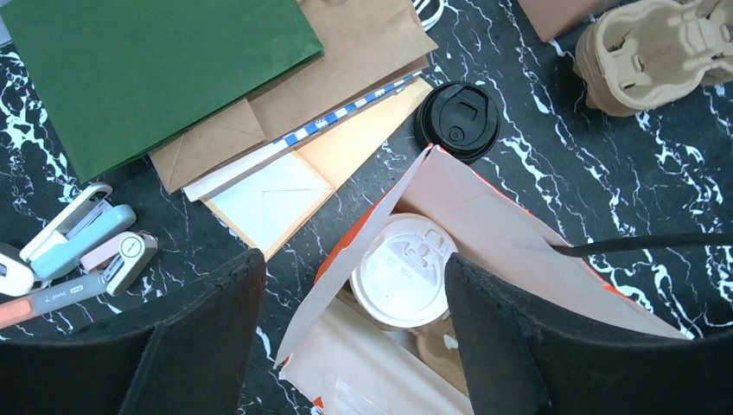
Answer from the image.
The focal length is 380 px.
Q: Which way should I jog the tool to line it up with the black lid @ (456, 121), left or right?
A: right
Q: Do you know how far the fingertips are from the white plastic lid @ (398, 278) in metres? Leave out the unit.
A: 0.142
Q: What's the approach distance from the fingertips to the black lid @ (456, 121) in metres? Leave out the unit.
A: 0.237
